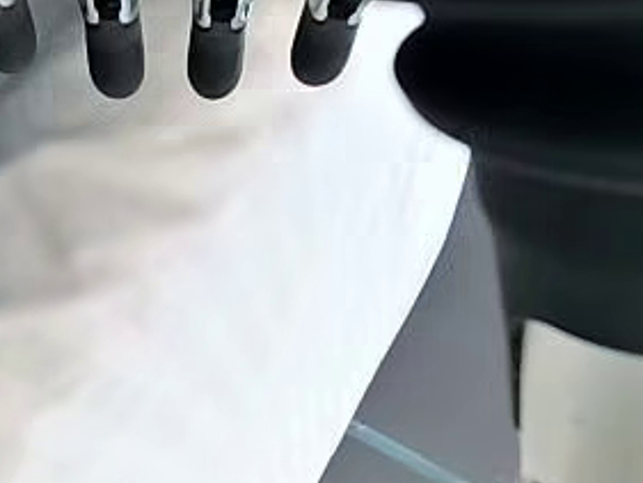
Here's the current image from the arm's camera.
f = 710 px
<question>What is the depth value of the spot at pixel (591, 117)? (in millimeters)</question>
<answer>66 mm</answer>
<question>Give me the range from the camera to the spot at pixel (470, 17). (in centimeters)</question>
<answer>6.9 cm</answer>
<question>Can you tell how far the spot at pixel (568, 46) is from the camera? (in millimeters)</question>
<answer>66 mm</answer>
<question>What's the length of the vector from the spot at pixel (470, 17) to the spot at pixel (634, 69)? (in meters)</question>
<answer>0.015 m</answer>
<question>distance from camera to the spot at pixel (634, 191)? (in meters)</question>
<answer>0.067 m</answer>
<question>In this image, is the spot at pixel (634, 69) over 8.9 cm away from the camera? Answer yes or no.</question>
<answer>No</answer>
